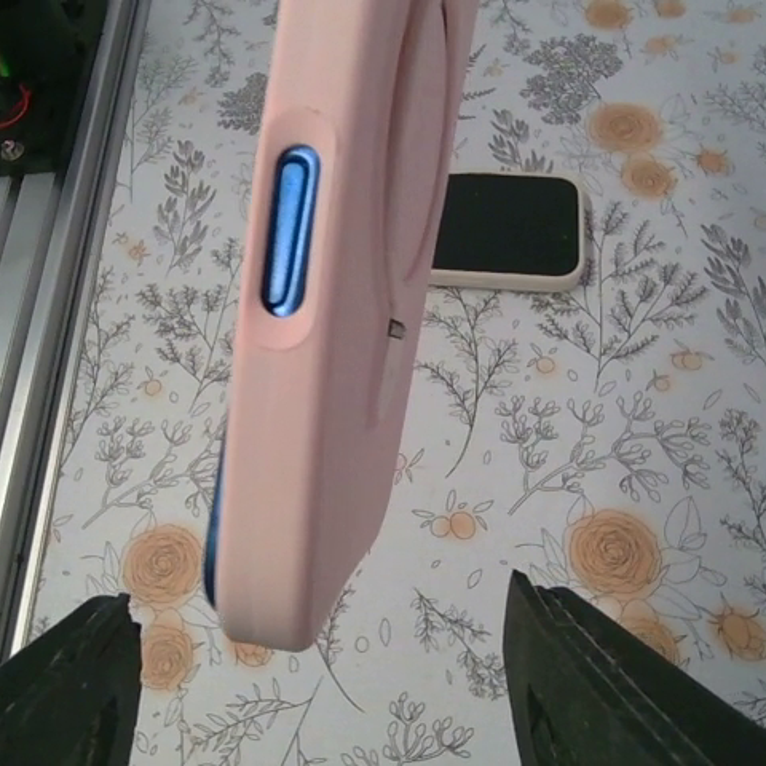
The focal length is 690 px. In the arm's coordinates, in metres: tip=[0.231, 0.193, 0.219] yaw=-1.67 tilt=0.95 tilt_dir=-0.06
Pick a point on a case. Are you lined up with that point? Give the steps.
Case: at (343, 288)
Where the gripper would land if lowered vertically: (332, 633)
Error right in the image: about 0.004 m
Error up in the image: about 0.034 m
Image right, in the arm's axes = (cos(yaw), sin(yaw)) = (cos(-1.67), sin(-1.67)) = (-0.099, -0.995)
Image up, in the arm's axes = (-sin(yaw), cos(yaw)) = (0.995, -0.099)
Move = error right * image right + error up * image up = 0.004 * (-0.099, -0.995) + 0.034 * (0.995, -0.099) = (0.033, -0.007) m
New position = tip + move = (0.231, 0.193) + (0.033, -0.007) = (0.264, 0.186) m
Distance to move = sqrt(0.033^2 + (-0.007)^2) = 0.034 m
Lined up (within 0.02 m)? 0.034 >= 0.02, so no
